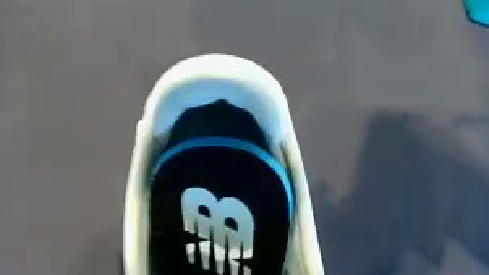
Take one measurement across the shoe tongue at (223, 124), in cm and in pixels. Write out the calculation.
Real size ≈ 2.8 cm
Opposite edges: (176, 123), (258, 125)
Size in the image = √((258 − 176)² + (125 − 123)²) = 82 px
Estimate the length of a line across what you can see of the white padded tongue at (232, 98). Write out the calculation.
Real size ≈ 4.3 cm
Opposite edges: (151, 91), (285, 104)
Size in the image = √((285 − 151)² + (104 − 91)²) = 135 px
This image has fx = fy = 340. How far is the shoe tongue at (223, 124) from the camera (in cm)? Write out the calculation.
Distance from the camera = focal length × real size ÷ size in the image = 340 × 2.8 ÷ 82 = 11.6 cm
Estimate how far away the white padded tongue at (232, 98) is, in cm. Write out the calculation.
Distance from the camera = focal length × real size ÷ size in the image = 340 × 4.3 ÷ 135 = 10.8 cm
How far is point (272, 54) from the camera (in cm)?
22.8
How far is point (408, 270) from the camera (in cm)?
22.4
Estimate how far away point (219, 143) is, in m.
0.112
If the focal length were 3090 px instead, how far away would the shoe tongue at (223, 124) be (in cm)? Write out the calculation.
Distance from the camera = focal length × real size ÷ size in the image = 3090 × 2.8 ÷ 82 = 105.5 cm
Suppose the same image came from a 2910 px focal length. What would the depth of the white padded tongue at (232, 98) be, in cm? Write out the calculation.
Distance from the camera = focal length × real size ÷ size in the image = 2910 × 4.3 ÷ 135 = 92.7 cm
